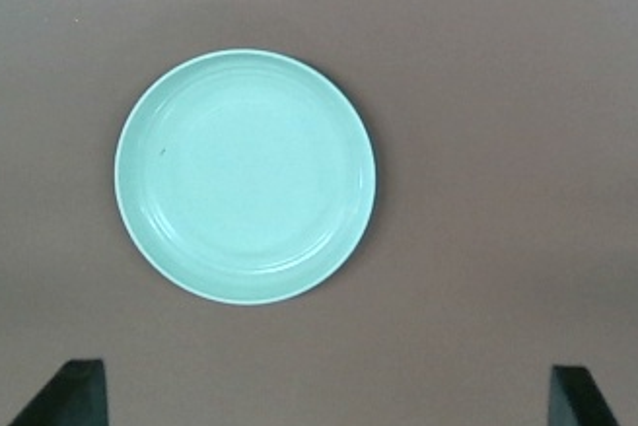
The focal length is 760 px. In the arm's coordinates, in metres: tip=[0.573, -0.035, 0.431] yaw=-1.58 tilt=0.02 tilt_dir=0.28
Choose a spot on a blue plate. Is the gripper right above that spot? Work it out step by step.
Blue plate: at (244, 154)
Going straight down, the gripper lands at: (368, 135)
Error right in the picture ≈ -0.098 m
Error up in the picture ≈ -0.017 m
Picture right, in the arm's axes = (cos(yaw), sin(yaw)) = (cos(-1.58), sin(-1.58)) = (-0.009, -1.000)
Picture up, in the arm's axes = (-sin(yaw), cos(yaw)) = (1.000, -0.009)
Move = error right × picture right + error up × picture up = -0.098 × (-0.009, -1.000) + (-0.017) × (1.000, -0.009) = (-0.016, 0.098) m
Target = tip + move = (0.573, -0.035) + (-0.016, 0.098) = (0.557, 0.063) m
Distance to move = √((-0.016)² + 0.098²) = 0.099 m
Lined up (within 0.02 m)? 0.099 ≥ 0.02, so no
